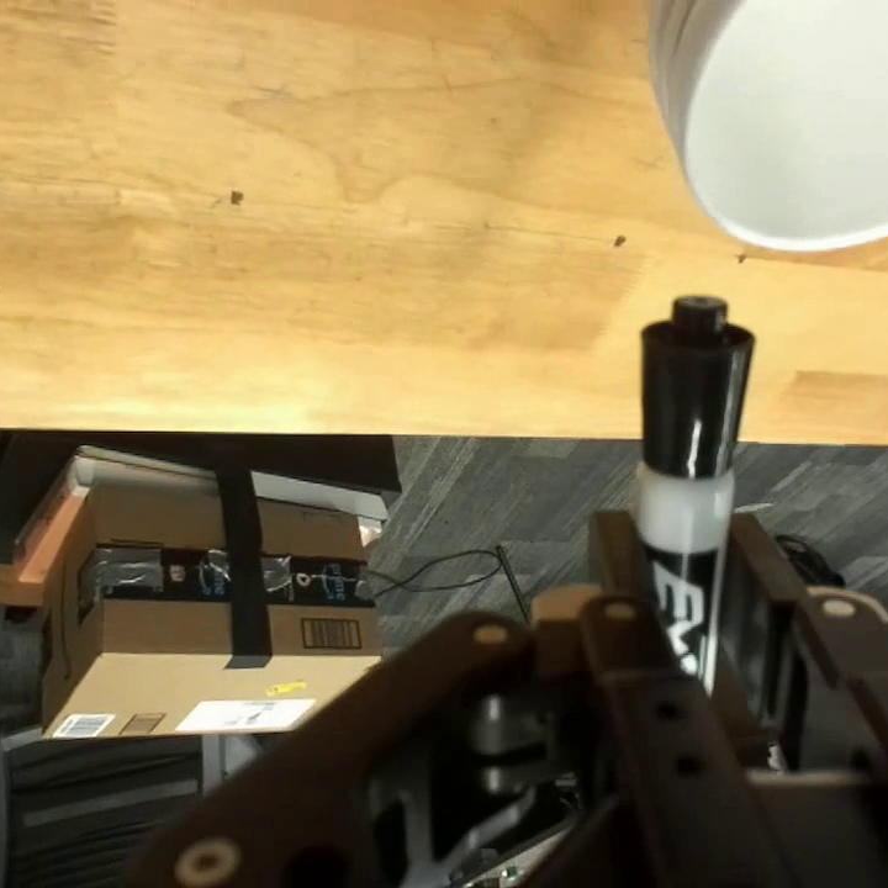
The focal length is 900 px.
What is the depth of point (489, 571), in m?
2.71
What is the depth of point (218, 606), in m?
1.02
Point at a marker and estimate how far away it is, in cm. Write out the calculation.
Position in the image: (693, 343)
Opposite edges: (637, 485), (733, 496)
Size in the image = sqrt((733 - 637)**2 + (496 - 485)**2) = 97 px
Actual size ~ 1.6 cm
Depth = focal length * actual size / size in the image = 900 * 1.6 / 97 = 14.8 cm
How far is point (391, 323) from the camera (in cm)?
40.8
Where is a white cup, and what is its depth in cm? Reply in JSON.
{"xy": [852, 109], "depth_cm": 20.1}
